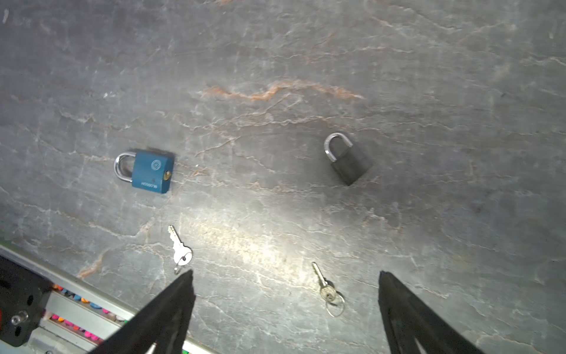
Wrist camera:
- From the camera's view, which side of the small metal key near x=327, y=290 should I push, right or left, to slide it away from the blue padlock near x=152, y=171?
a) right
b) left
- b
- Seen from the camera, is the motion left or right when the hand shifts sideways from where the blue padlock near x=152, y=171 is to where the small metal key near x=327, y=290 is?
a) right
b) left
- a
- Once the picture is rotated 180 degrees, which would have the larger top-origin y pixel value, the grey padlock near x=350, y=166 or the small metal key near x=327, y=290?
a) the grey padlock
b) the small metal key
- a
